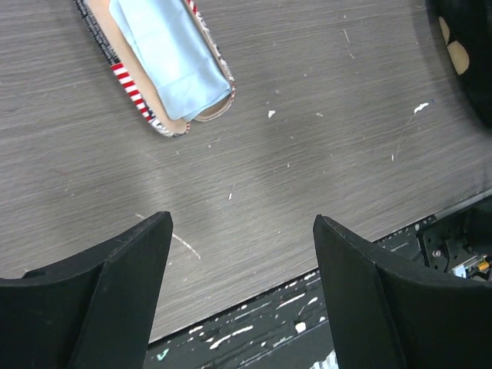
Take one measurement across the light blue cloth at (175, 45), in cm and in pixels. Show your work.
Real size ≈ 6.3 cm
Edge pixels: (142, 65), (199, 32)
Size in pixels = √((199 - 142)² + (65 - 32)²) = 66 px
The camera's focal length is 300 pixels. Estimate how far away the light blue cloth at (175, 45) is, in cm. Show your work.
Depth = focal length × real size / size in pixels = 300 × 6.3 / 66 = 28.6 cm
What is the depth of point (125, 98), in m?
0.29
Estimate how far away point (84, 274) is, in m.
0.07
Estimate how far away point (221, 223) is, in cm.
32.3
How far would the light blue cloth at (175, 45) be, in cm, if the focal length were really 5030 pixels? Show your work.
Depth = focal length × real size / size in pixels = 5030 × 6.3 / 66 = 480.1 cm
